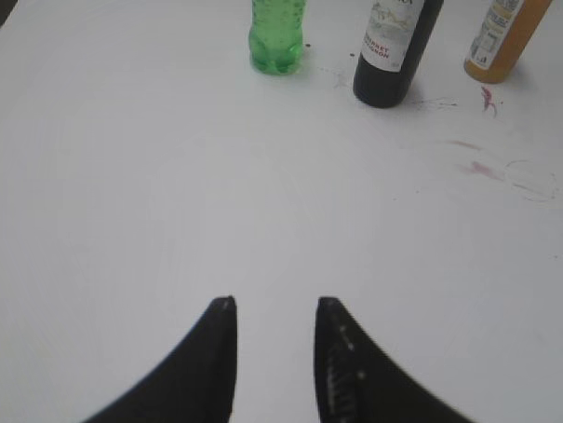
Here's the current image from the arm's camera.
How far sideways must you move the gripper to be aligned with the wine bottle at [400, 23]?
Right: 112 mm
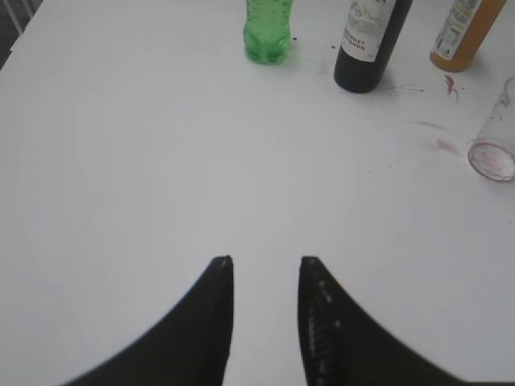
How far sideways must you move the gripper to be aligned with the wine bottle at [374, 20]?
Right: 112 mm
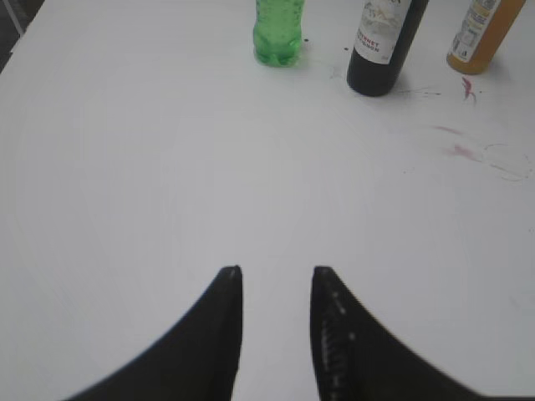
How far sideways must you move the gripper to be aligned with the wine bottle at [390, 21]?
Right: 114 mm
